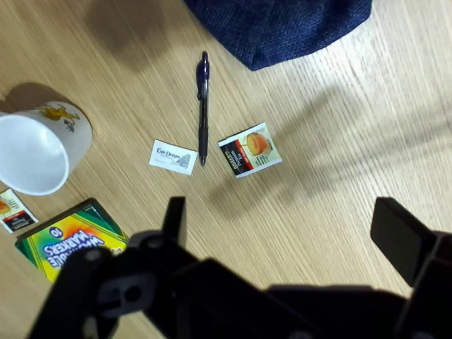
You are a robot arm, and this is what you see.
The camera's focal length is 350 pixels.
Give me the longest visible dimension of the white card at column 173, row 158. Roughly is fine. Answer: around 58 mm
farther from camera: the white card at column 173, row 158 or the navy woven cloth? Answer: the white card
Could you tell me how far apart the white card at column 173, row 158 and the navy woven cloth at column 270, row 31 really are? Roughly is fine. Answer: around 192 mm
